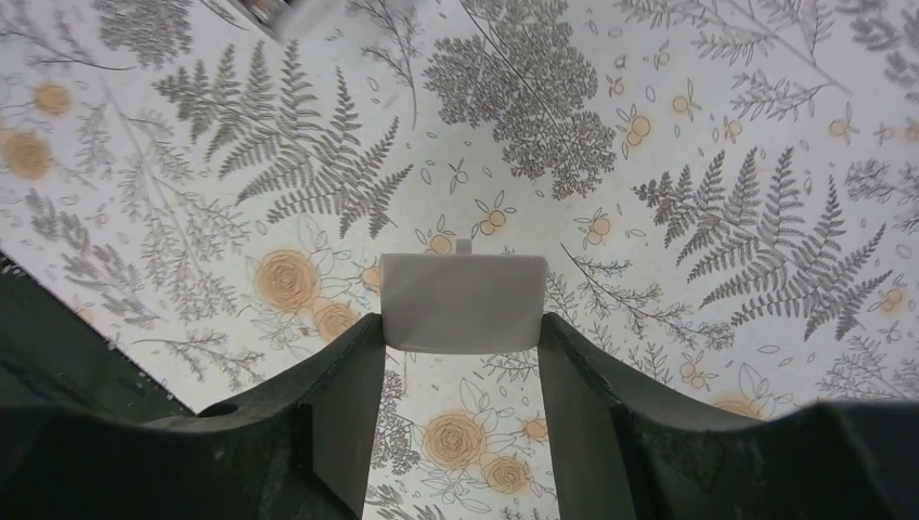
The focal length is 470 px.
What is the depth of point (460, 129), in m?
0.27
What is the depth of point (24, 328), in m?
0.30
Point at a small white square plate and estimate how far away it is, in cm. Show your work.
Pixel: (462, 301)
Endpoints: (380, 296), (543, 296)
Size in pixels = 543 − 380 = 163 px
True size ≈ 4.8 cm
Depth = focal length × true size / size in pixels = 470 × 4.8 / 163 = 13.8 cm
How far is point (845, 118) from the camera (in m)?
0.26
